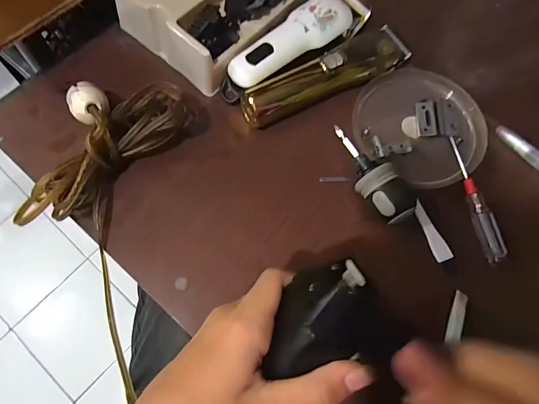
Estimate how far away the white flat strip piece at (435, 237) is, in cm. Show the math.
Edge pixels: (416, 202), (450, 260)
Physical span across the line of sight ≈ 6.4 cm
Span in the image = √((450 − 416)² + (260 − 202)²) = 67 px
Focal length ≈ 340 px
Distance = focal length × physical span ÷ span in the image = 340 × 6.4 ÷ 67 = 32.5 cm
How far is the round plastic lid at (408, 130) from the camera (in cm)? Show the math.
Edge pixels: (352, 127), (488, 127)
Physical span across the line of sight ≈ 14.0 cm
Span in the image = 488 − 352 = 136 px
Distance = focal length × physical span ÷ span in the image = 340 × 14.0 ÷ 136 = 35.0 cm
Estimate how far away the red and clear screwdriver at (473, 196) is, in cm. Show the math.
Edge pixels: (449, 137), (500, 262)
Physical span across the line of sight ≈ 12.8 cm
Span in the image = √((500 − 449)² + (262 − 137)²) = 135 px
Distance = focal length × physical span ÷ span in the image = 340 × 12.8 ÷ 135 = 32.2 cm
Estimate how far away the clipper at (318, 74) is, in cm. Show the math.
Edge pixels: (245, 120), (400, 40)
Physical span across the line of sight ≈ 17.8 cm
Span in the image = √((400 − 245)² + (120 − 40)²) = 174 px
Distance = focal length × physical span ÷ span in the image = 340 × 17.8 ÷ 174 = 34.8 cm
